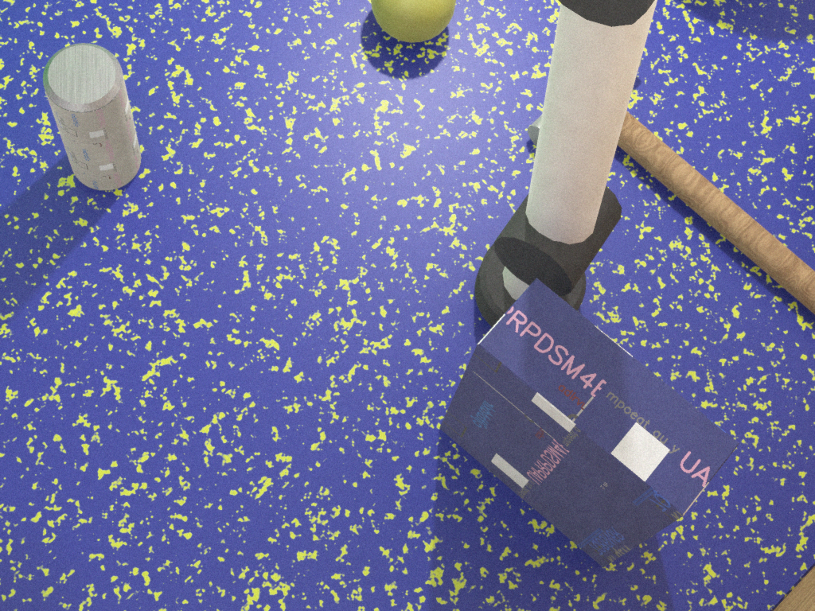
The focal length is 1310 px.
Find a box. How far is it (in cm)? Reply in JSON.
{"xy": [582, 427], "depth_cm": 76.2}
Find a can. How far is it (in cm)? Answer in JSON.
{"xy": [93, 115], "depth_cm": 88.6}
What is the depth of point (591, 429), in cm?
76.2
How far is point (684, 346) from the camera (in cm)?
100.0
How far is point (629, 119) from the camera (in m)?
1.034
